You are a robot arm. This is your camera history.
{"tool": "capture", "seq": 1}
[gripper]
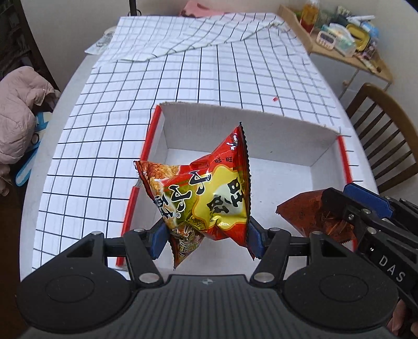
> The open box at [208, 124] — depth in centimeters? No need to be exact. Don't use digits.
Twenty-eight centimetres
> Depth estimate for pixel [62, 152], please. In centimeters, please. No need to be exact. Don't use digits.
Thirty-three centimetres
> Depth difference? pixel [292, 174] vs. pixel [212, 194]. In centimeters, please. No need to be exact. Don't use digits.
Twenty-one centimetres
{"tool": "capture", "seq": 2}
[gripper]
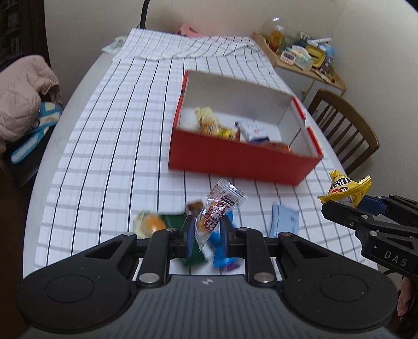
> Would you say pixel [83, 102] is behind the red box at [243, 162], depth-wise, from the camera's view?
Yep
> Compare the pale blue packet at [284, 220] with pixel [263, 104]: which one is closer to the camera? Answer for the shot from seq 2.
The pale blue packet at [284, 220]
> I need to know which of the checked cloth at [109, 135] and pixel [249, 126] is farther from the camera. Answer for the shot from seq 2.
Pixel [249, 126]
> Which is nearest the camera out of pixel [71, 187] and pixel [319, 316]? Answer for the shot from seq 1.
Pixel [319, 316]
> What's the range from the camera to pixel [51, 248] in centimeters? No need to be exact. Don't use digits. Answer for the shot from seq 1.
Twenty-five centimetres
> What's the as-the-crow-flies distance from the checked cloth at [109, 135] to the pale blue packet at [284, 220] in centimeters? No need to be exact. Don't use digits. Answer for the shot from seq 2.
Thirty-nine centimetres
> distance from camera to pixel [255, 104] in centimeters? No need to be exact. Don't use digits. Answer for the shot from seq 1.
Forty-one centimetres
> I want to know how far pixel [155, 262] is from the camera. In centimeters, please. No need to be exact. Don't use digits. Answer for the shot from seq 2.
Seven centimetres
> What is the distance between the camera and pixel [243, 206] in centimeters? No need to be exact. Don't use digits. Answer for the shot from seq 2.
Thirty-five centimetres
